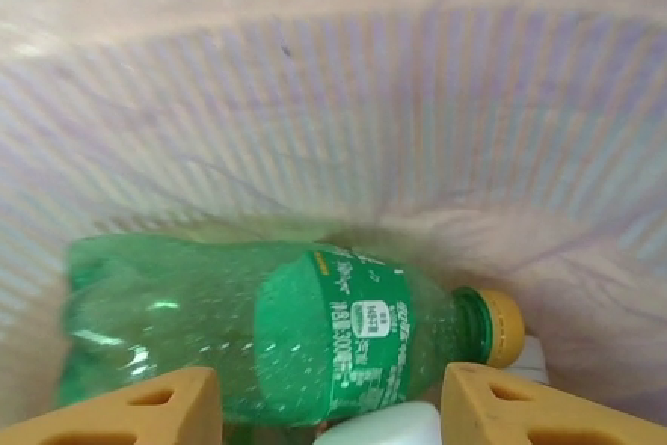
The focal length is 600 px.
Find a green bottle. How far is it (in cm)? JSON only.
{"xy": [314, 334], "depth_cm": 17.4}
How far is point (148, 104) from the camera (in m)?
0.145
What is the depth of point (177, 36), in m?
0.127
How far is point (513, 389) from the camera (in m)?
0.081
